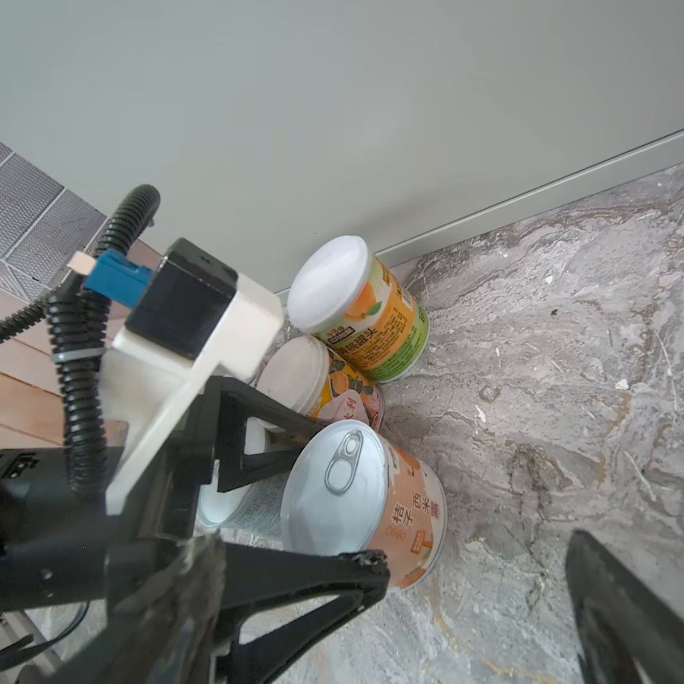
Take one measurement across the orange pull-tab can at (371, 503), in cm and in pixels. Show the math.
Actual size ≈ 9.2 cm
Opposite edges: (289, 473), (444, 530)
Size in pixels = √((444 - 289)² + (530 - 473)²) = 165 px
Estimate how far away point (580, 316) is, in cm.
23.5
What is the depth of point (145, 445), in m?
0.138
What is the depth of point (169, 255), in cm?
12.6
